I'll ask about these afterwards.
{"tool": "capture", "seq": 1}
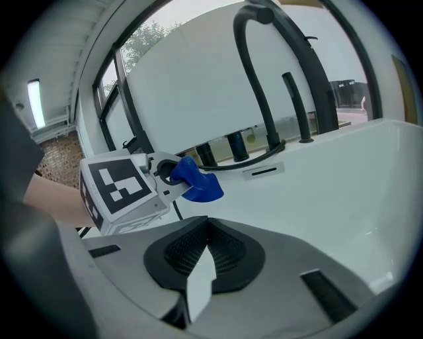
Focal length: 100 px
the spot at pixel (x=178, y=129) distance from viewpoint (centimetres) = 83.0
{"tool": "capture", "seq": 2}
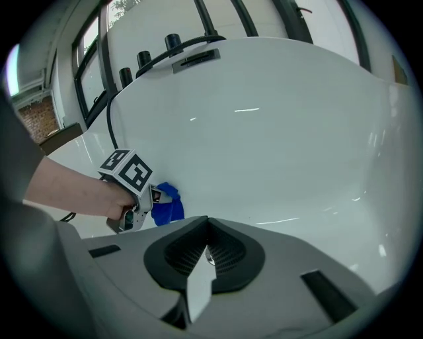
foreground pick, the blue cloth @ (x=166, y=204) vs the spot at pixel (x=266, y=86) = spot at pixel (x=266, y=86)
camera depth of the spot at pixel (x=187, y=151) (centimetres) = 23.9
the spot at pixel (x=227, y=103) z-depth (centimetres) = 18.2
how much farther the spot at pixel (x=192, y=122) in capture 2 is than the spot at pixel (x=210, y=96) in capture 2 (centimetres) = 2.9
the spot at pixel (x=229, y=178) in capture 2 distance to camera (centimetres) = 23.9
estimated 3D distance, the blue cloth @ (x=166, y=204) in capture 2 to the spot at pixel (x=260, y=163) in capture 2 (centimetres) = 27.3
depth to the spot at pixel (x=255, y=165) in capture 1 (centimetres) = 25.1
